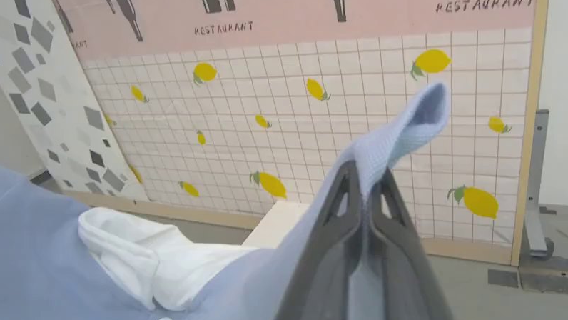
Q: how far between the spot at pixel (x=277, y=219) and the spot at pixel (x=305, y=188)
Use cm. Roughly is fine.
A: 12cm
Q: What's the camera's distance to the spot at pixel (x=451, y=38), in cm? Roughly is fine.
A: 64cm
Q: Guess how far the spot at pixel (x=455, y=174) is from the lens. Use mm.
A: 782mm
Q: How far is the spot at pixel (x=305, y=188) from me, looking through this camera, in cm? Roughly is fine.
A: 105cm
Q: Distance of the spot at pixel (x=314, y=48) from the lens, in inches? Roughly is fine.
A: 31in
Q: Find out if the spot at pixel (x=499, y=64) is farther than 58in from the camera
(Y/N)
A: N
